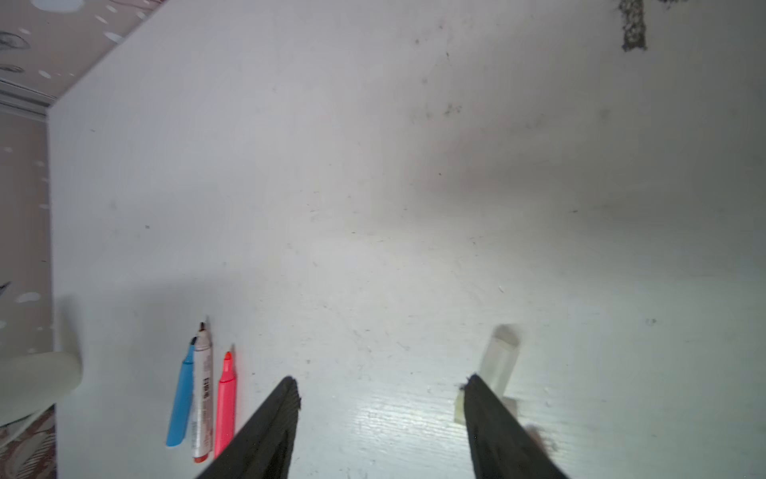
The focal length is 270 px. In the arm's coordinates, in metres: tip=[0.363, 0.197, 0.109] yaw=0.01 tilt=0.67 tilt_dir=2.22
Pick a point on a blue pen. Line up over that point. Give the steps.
Blue pen: pixel (182, 404)
Going straight down, the gripper lands at: (444, 325)
Gap right in the picture: about -0.283 m
Gap up in the picture: about -0.110 m
Picture right, in the arm's axes = (cos(yaw), sin(yaw)) = (cos(0.01), sin(0.01)) = (1.000, 0.010)
Picture up, in the arm's axes = (-sin(yaw), cos(yaw)) = (-0.010, 1.000)
Move = gap right * picture right + gap up * picture up = -0.283 * (1.000, 0.010) + (-0.110) * (-0.010, 1.000) = (-0.282, -0.113) m
Goal = tip + move = (0.363, 0.197) + (-0.282, -0.113) = (0.081, 0.084) m
Distance to move = sqrt((-0.282)^2 + (-0.113)^2) = 0.304 m
Lined up to begin with (within 0.02 m)? 0.304 >= 0.02, so no
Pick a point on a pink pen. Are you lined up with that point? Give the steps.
Pink pen: pixel (227, 384)
Going straight down, the gripper lands at: (444, 325)
Gap right in the picture: about -0.209 m
Gap up in the picture: about -0.076 m
Picture right, in the arm's axes = (cos(yaw), sin(yaw)) = (cos(0.01), sin(0.01)) = (1.000, 0.010)
Picture up, in the arm's axes = (-sin(yaw), cos(yaw)) = (-0.010, 1.000)
Move = gap right * picture right + gap up * picture up = -0.209 * (1.000, 0.010) + (-0.076) * (-0.010, 1.000) = (-0.208, -0.078) m
Goal = tip + move = (0.363, 0.197) + (-0.208, -0.078) = (0.155, 0.119) m
Distance to move = sqrt((-0.208)^2 + (-0.078)^2) = 0.222 m
Lined up (within 0.02 m)? 0.222 >= 0.02, so no
